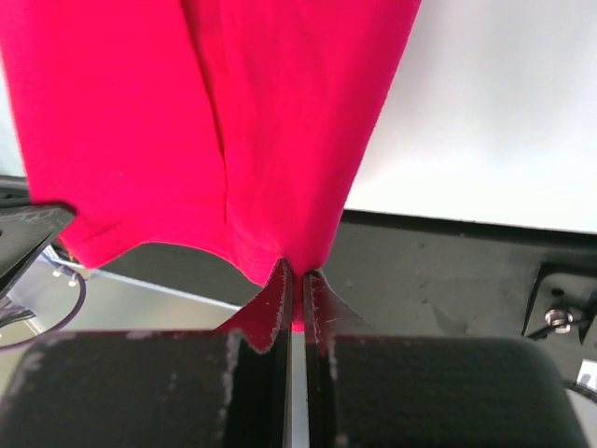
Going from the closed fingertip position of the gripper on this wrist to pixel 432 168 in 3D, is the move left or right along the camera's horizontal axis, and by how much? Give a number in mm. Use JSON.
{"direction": "right", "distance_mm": 76}

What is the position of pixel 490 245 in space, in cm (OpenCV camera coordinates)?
(11.5, 1.1, 22.2)

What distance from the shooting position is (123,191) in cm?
21.9

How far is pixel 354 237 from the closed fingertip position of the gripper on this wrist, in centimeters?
11.9

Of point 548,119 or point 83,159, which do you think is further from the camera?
point 83,159

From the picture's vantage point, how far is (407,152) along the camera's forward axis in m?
0.211

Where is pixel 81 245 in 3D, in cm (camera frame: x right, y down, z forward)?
(-14.0, 1.2, 22.9)

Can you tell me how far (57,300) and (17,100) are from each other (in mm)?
507

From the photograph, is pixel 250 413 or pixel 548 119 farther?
pixel 548 119

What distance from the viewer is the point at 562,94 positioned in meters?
0.165

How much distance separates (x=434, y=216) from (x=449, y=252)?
0.028 meters

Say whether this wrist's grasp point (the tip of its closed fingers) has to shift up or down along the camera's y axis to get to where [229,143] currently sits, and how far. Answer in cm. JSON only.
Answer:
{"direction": "up", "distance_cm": 6.4}

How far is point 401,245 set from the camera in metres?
0.249

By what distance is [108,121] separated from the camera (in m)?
0.201

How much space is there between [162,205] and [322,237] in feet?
0.414

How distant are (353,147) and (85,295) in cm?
52.2

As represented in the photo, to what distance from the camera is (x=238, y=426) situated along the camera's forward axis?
38 mm

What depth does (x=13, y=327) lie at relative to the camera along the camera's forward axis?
2.249 ft

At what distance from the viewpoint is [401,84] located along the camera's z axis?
190mm

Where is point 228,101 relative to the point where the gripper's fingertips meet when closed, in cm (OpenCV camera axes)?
(-3.9, -8.5, 4.9)

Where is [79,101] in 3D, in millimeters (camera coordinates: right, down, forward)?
(-119, -67, 192)

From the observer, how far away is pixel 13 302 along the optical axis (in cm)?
68.2

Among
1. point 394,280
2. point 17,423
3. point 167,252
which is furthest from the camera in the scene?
point 167,252

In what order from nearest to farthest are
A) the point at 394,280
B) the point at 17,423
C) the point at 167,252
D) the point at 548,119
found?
the point at 17,423
the point at 548,119
the point at 394,280
the point at 167,252

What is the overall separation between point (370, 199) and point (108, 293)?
1.348 feet

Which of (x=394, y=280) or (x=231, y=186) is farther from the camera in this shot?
(x=394, y=280)

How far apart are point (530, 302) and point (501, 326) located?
3.0 centimetres
